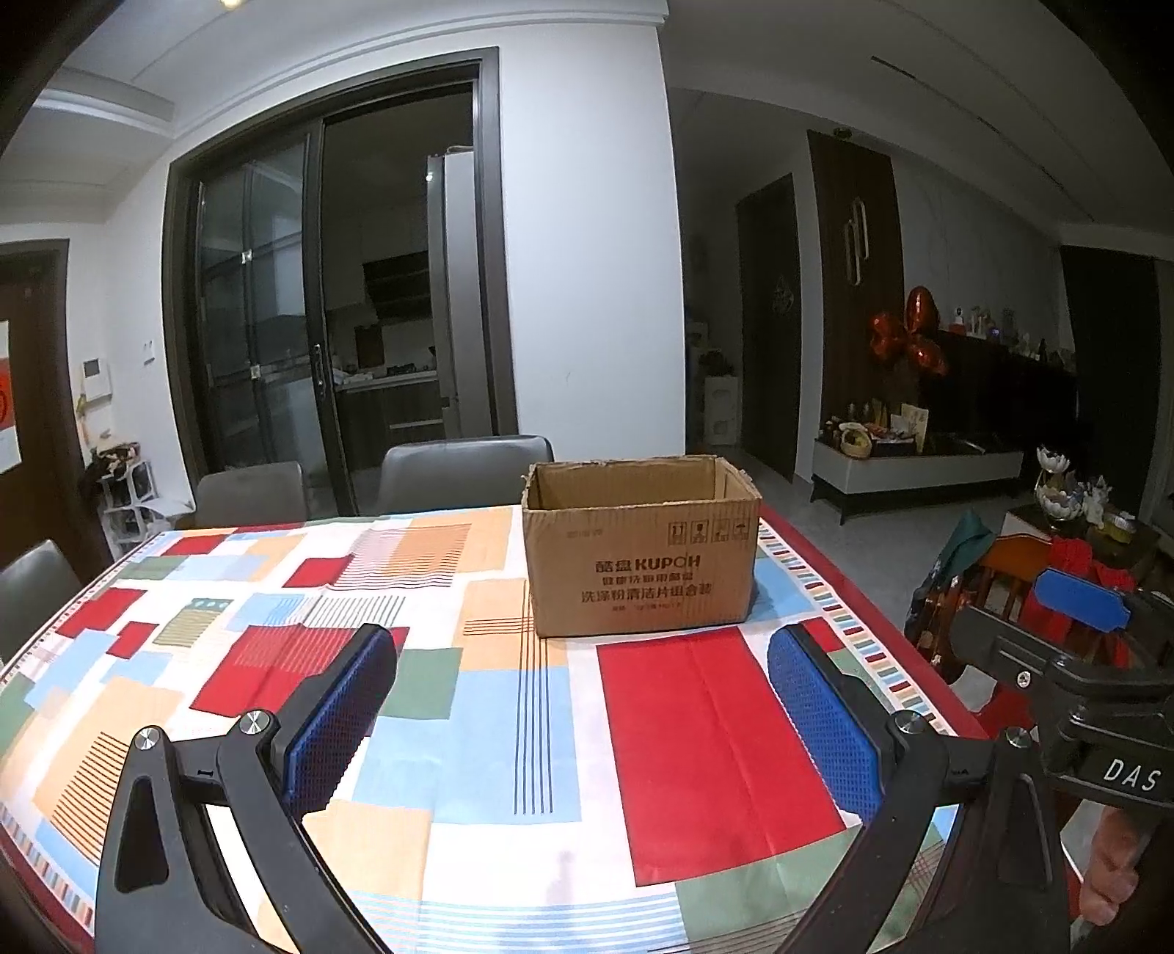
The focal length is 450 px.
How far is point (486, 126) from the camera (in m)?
1.130
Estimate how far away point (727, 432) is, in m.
3.658
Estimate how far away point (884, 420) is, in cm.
227.4
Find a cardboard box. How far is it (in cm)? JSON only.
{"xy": [629, 544], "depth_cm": 42.2}
